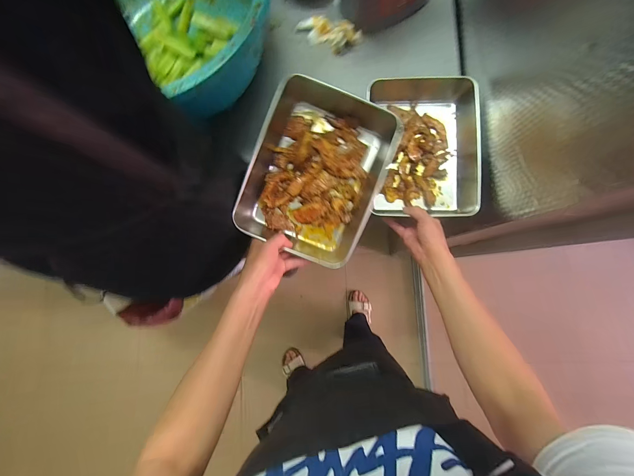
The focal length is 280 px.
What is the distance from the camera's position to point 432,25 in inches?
22.62

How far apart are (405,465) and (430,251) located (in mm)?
323

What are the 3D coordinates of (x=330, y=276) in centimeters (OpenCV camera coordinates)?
(6.5, 17.7, 127.6)

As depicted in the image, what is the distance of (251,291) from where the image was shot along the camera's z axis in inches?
14.66

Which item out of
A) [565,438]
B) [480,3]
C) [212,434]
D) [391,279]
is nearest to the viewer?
[565,438]

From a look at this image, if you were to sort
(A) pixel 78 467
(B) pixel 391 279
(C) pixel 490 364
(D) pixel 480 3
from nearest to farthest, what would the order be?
1. (C) pixel 490 364
2. (D) pixel 480 3
3. (B) pixel 391 279
4. (A) pixel 78 467

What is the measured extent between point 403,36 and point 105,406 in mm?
2290

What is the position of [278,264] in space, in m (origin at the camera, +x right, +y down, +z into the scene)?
(-0.060, 0.042, 0.435)

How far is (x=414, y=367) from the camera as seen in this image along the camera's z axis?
1.196 meters

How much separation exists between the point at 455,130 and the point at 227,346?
1.834 ft

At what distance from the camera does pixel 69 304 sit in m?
1.557

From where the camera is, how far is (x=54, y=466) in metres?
1.454

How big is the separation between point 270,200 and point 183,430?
0.326 metres

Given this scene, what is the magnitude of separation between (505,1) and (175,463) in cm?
79.5

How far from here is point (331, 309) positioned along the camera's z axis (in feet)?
4.193

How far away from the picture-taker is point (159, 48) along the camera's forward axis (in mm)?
560

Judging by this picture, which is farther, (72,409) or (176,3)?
(72,409)

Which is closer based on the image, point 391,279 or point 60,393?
point 391,279

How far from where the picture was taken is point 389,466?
190 mm

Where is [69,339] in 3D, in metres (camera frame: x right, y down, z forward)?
(-1.401, 0.576, 1.563)

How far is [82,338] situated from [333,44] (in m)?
2.006

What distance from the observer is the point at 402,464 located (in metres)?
0.188

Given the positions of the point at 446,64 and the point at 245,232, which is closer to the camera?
the point at 245,232
